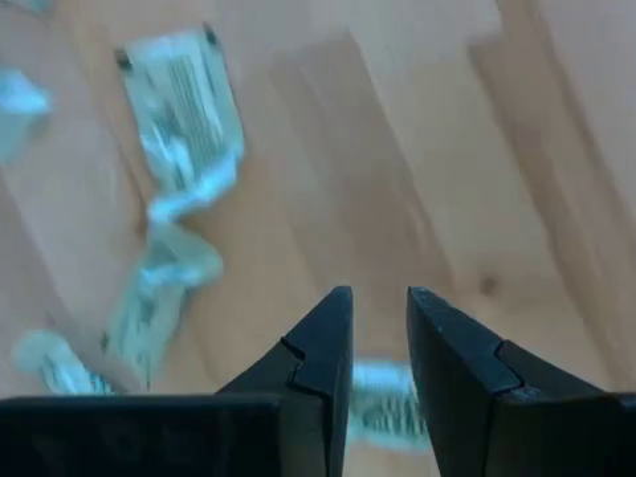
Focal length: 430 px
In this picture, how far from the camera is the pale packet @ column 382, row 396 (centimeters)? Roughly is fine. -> Depth: 14 cm.
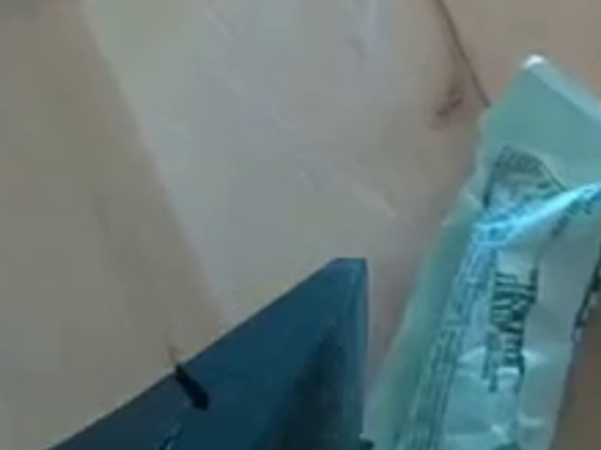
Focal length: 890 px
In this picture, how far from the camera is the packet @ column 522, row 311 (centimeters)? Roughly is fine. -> Depth: 10 cm.
